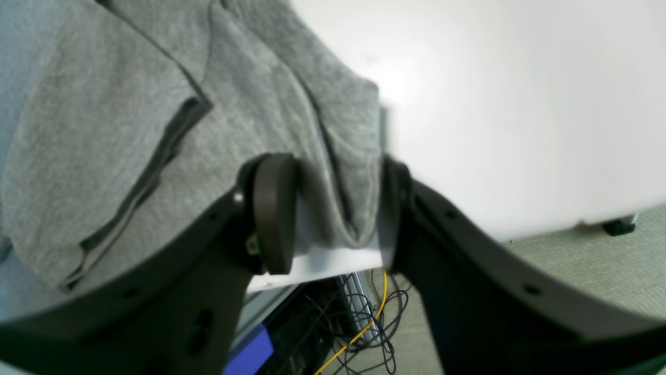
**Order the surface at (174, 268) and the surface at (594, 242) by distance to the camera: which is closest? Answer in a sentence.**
Between the surface at (174, 268) and the surface at (594, 242), the lens is nearest to the surface at (174, 268).

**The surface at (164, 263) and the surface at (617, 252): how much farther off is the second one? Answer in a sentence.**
From the camera, the surface at (617, 252) is more distant than the surface at (164, 263) by 56.6 cm.

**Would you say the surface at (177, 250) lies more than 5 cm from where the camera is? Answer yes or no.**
yes

